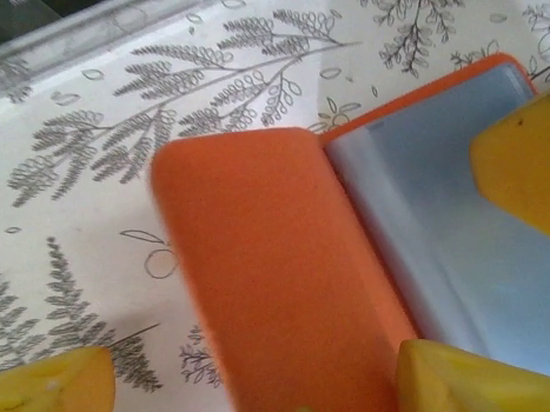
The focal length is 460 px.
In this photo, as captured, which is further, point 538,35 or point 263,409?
point 538,35

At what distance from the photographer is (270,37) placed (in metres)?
0.140

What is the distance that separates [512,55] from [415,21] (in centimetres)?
3.3

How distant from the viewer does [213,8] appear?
13.8cm

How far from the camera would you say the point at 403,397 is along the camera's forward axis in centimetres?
9.3

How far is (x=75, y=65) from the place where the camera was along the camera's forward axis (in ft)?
0.423

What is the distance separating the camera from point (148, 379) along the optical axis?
120mm

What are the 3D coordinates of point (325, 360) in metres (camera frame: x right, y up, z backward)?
(0.011, -0.033, -0.099)

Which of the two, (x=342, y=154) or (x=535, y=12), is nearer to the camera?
(x=342, y=154)

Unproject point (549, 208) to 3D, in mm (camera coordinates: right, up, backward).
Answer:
(53, -1, -92)

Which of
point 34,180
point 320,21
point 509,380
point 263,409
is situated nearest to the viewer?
point 509,380

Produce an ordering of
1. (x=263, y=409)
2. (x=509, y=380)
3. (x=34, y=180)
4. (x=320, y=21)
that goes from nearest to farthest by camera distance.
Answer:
(x=509, y=380)
(x=263, y=409)
(x=34, y=180)
(x=320, y=21)

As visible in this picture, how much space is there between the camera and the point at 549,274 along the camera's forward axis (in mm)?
126

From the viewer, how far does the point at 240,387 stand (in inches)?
3.78

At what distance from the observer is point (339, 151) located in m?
0.125

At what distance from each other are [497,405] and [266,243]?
0.052m

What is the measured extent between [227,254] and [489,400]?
55 mm

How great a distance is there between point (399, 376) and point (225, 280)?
40 millimetres

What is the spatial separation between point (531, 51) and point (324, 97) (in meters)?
0.073

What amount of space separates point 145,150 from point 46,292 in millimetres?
47

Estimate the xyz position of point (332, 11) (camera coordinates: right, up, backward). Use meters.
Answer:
(0.018, 0.061, -0.144)

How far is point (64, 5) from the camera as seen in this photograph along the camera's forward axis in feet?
0.399
